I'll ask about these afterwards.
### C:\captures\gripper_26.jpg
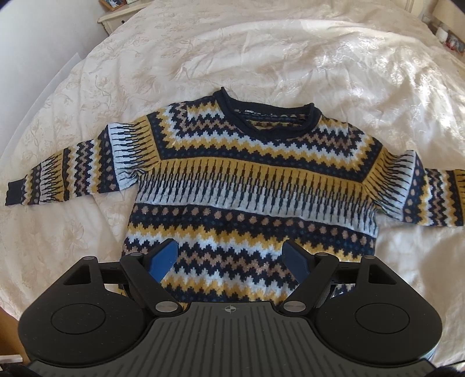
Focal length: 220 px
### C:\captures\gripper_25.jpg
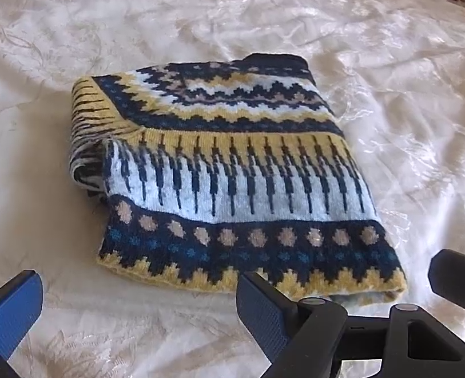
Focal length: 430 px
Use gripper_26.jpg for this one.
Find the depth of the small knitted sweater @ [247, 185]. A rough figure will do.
The small knitted sweater @ [247, 185] sits about 328 millimeters away.
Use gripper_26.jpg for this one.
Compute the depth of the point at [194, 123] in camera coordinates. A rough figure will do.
376 millimeters.
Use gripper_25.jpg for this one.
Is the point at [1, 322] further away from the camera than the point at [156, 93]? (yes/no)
No
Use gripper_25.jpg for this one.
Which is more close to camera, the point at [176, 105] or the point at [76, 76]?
The point at [176, 105] is closer to the camera.
